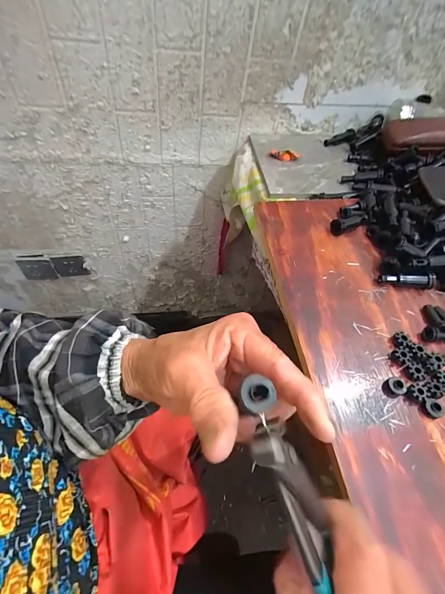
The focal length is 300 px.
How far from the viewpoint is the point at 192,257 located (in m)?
0.93

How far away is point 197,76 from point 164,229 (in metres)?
0.38

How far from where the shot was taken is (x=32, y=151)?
1.936 feet

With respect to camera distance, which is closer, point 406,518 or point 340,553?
point 340,553

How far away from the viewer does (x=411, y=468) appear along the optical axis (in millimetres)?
280

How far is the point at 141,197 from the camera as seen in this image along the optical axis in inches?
28.24

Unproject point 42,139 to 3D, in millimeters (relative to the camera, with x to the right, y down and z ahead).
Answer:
(-349, -303, 577)

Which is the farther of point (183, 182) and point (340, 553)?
point (183, 182)

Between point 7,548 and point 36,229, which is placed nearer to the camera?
point 7,548

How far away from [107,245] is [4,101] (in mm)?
382

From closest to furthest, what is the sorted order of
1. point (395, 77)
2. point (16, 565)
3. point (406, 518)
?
point (16, 565) < point (406, 518) < point (395, 77)

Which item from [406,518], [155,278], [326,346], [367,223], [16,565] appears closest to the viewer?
[16,565]

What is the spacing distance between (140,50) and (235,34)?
155 mm

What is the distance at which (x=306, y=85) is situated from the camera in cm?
55.0

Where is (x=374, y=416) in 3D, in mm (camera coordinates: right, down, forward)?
(154, 121, 303)

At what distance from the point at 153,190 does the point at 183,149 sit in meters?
0.12

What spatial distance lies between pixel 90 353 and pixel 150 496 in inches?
9.53

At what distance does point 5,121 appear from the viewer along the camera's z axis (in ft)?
1.77

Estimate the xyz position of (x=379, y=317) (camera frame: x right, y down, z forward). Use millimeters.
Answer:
(195, 25, 371)

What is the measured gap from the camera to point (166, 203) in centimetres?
74.6

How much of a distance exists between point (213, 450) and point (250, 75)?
0.60m

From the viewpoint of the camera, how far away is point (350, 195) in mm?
518

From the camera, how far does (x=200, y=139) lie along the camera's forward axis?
620 mm
